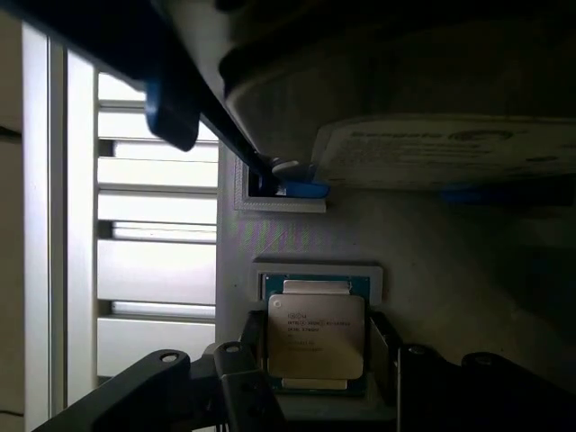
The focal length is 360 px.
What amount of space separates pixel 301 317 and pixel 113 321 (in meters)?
0.096

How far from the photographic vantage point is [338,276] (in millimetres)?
152

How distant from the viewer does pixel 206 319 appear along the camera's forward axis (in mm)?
173

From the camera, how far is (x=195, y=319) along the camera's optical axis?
0.173 metres

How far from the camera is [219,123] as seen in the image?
2.20 inches

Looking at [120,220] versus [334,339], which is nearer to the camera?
[334,339]

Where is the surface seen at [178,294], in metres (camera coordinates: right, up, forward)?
(-0.053, -0.036, 0.172)

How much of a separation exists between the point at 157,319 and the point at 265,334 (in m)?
0.060

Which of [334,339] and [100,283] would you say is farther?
[100,283]

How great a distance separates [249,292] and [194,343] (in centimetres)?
4.3

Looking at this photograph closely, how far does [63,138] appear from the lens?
0.172 metres

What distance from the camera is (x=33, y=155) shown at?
167 millimetres

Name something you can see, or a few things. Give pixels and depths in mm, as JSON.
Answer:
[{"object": "square cpu", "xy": [315, 335], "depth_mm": 148}]

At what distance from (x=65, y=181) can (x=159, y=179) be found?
4.8 centimetres

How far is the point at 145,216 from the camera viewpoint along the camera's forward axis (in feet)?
0.562

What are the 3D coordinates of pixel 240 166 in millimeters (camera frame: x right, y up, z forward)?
(-16, 19, 122)

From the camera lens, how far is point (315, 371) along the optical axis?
14.9 centimetres
